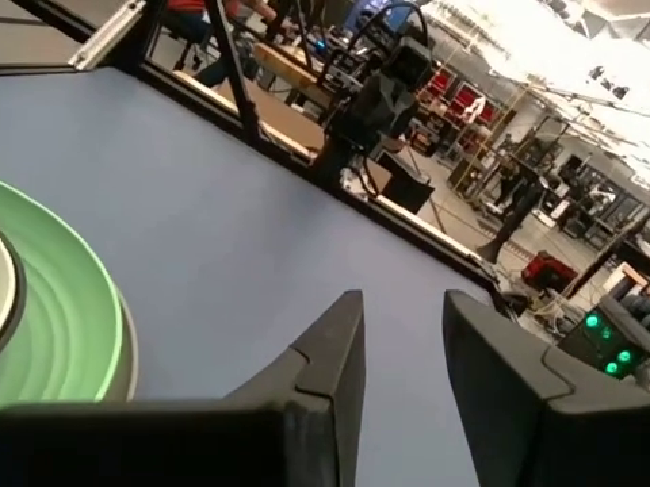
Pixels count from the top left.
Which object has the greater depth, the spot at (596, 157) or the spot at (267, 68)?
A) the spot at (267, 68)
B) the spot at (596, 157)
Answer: B) the spot at (596, 157)
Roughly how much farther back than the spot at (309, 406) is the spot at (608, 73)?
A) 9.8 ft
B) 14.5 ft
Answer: B) 14.5 ft
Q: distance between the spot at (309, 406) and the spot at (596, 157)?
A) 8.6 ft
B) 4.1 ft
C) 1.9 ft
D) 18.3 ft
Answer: D) 18.3 ft
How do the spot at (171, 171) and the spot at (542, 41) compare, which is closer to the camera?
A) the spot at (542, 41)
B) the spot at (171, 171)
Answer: B) the spot at (171, 171)
